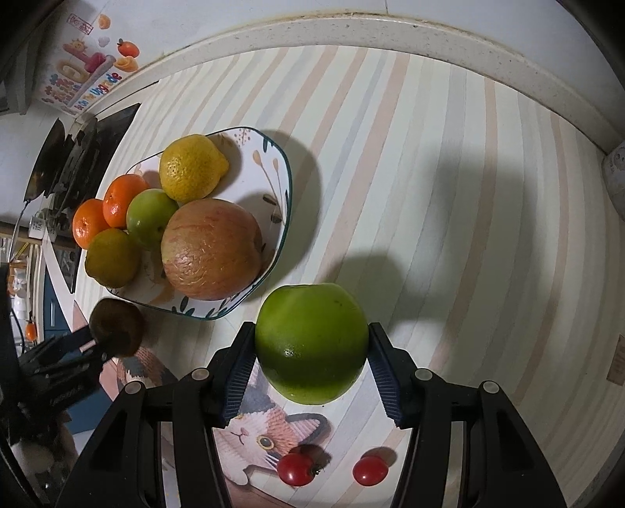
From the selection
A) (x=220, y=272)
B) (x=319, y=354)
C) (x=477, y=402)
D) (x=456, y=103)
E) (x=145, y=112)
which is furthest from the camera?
(x=145, y=112)

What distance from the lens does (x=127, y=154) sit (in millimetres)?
285

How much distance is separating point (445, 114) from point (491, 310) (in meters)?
0.16

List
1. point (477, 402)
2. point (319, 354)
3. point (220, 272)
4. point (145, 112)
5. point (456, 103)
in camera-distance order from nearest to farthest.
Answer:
point (477, 402), point (319, 354), point (220, 272), point (456, 103), point (145, 112)

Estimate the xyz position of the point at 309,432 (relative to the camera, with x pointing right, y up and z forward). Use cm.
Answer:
(-0.1, -13.1, 15.8)

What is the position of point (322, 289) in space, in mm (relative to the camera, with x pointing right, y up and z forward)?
(5, -10, 102)

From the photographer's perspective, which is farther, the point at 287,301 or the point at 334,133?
the point at 334,133

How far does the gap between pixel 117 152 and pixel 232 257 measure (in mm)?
414

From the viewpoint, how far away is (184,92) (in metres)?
0.26

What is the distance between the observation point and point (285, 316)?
9.4cm

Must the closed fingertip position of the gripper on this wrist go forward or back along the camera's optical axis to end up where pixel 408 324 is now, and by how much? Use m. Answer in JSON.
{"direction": "forward", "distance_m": 0.020}

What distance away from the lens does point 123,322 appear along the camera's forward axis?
0.577 ft

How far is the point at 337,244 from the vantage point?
16.9cm

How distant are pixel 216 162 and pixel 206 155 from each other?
13mm

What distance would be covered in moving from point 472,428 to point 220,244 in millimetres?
141

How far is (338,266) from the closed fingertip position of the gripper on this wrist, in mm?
55

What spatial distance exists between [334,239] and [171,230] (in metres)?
0.11

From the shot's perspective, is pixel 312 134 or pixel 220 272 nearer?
pixel 220 272

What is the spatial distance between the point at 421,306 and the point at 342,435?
114mm

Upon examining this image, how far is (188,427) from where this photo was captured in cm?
4.7

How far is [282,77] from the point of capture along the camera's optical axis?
0.20 metres

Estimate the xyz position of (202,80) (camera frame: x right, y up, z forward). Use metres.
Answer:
(-0.160, 0.273, 0.251)

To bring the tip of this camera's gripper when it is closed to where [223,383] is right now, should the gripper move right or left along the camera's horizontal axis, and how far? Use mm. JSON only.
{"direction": "left", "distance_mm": 29}

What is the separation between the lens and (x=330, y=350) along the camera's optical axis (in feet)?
0.30

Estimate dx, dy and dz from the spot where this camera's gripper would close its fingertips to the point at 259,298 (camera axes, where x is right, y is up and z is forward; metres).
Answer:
(-0.041, 0.011, 0.052)

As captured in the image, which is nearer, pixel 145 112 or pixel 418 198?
pixel 418 198

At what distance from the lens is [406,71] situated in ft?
0.55
